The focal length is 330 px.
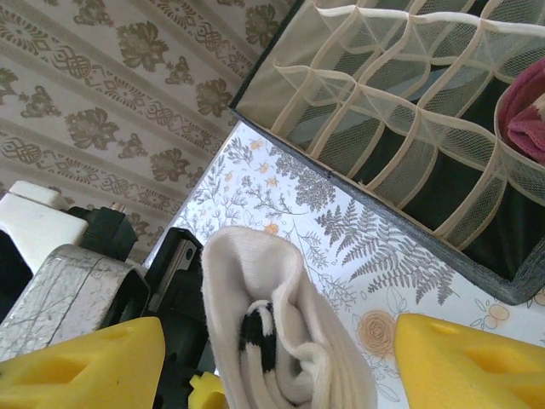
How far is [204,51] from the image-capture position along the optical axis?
0.517 meters

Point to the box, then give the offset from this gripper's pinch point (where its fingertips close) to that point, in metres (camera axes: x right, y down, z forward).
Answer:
[375,183], offset (0.076, -0.051, 0.163)

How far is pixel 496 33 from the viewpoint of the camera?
0.241 m

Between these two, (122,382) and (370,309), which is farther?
(370,309)

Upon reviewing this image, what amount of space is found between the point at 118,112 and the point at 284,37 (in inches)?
11.02

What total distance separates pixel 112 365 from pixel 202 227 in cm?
44.9

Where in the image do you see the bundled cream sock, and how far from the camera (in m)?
(289,298), 0.098 m

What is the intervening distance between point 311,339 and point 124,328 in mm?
50

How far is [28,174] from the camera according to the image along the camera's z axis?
468 millimetres

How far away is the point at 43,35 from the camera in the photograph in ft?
1.314

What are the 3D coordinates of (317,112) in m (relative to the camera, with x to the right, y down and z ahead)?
(0.046, -0.100, 0.362)

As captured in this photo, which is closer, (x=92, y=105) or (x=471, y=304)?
(x=471, y=304)

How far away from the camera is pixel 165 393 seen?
131 millimetres

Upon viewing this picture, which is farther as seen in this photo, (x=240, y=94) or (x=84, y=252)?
(x=240, y=94)

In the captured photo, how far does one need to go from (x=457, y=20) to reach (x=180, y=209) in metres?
0.452

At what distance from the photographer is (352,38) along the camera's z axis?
319 mm

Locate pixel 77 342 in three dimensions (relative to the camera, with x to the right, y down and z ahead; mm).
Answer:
(-45, 31, 75)

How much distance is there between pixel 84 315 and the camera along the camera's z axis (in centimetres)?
9.0

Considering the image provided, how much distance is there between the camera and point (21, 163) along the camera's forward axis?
1.498ft
